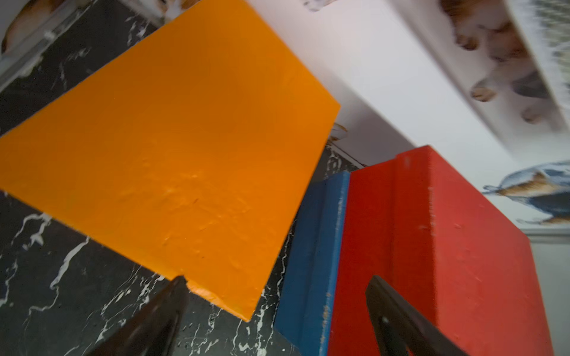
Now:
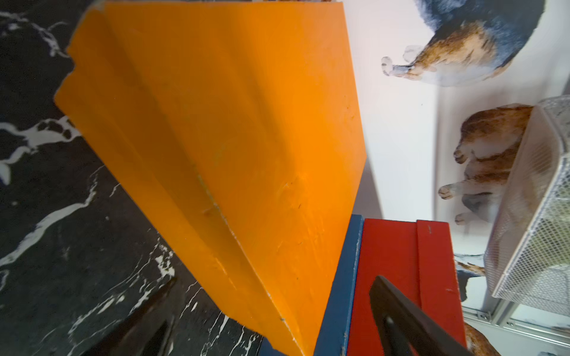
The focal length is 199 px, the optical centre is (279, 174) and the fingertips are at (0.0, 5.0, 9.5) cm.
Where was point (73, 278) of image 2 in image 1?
[94, 284]
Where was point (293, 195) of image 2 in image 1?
[182, 194]
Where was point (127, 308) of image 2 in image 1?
[135, 296]
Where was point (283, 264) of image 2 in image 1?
[176, 251]
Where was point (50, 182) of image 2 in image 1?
[62, 236]
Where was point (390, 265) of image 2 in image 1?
[370, 216]
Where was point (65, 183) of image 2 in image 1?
[71, 234]
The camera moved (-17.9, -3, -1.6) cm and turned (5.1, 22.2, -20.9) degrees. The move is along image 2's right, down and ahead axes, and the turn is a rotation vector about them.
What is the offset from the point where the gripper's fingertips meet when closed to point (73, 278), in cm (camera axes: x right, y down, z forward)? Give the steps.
Same point in image 1: (94, 284)
Lens distortion: small
Without the rotation = (94, 284) rotated by (-5.1, -22.2, 20.9) degrees = (-255, 249)
Parallax in x = -255 - 73 = -328 px
Pixels from centre = -255 - 279 = -534 px
Depth = (focal length × move right - pixels from centre × move ahead) / parallax = (199 × (-17.9) - (-534) × (-1.6)) / (-328) = (-3562.1 - 854.4) / (-328) = -4416.5 / (-328) = 13.5 cm
Right of the camera ≈ -14.0 cm
Down from the camera ≈ 6.6 cm
Offset = (right, down, depth) - fingertips = (-14.0, 6.6, 13.5) - (0.0, 5.0, 9.5) = (-14.0, 1.6, 4.0) cm
Would closing now pinch that exact spot? no
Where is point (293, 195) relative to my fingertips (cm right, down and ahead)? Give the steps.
Same point in image 1: (182, 194)
Lens distortion: small
Without the rotation = (182, 194) rotated by (-5.1, -22.2, 20.9) degrees = (52, 156)
Parallax in x = 52 - 293 = -241 px
Pixels from centre = 52 - 279 = -227 px
Depth = (focal length × move right - pixels from centre × move ahead) / parallax = (199 × (-17.9) - (-227) × (-1.6)) / (-241) = (-3562.1 - 363.2) / (-241) = -3925.3 / (-241) = 16.3 cm
Right of the camera = (x - centre x) × depth / focal length = (293 - 279) × 16.3 / 199 = 1.1 cm
Down from the camera = (y - centre y) × depth / focal length = (195 - 174) × 16.3 / 199 = 1.7 cm
Offset = (right, down, depth) - fingertips = (1.1, 1.7, 16.3) - (0.0, 5.0, 9.5) = (1.1, -3.3, 6.8) cm
Would closing now pinch that exact spot? no
